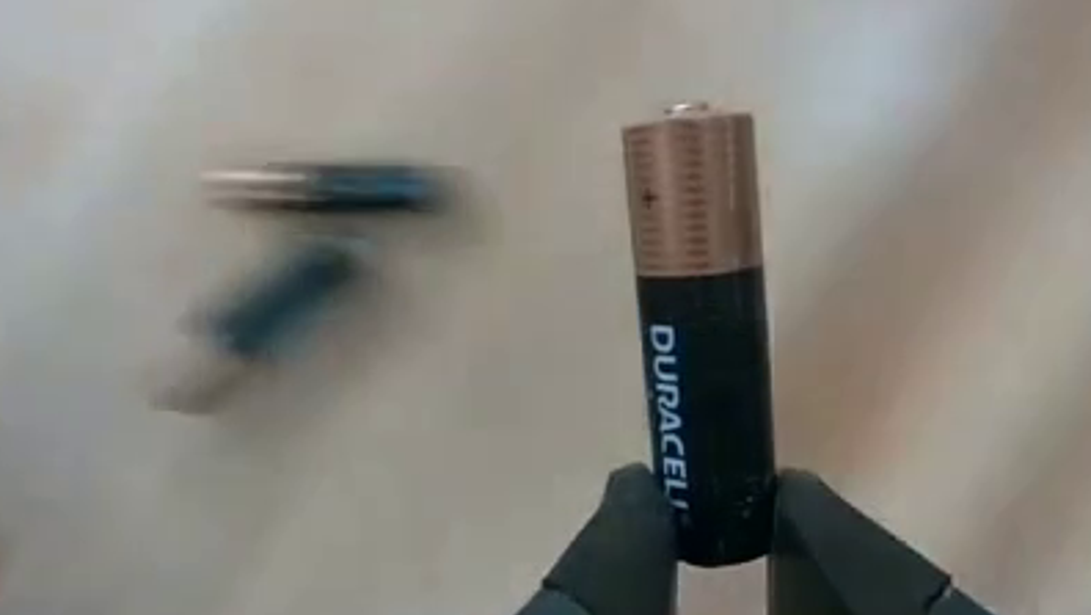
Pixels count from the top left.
length estimate for the battery located at column 687, row 150 ... 4.8 cm.
gripper opening for the battery located at column 687, row 150 ... 1.3 cm.
the battery located at column 687, row 150 depth ... 8.9 cm.
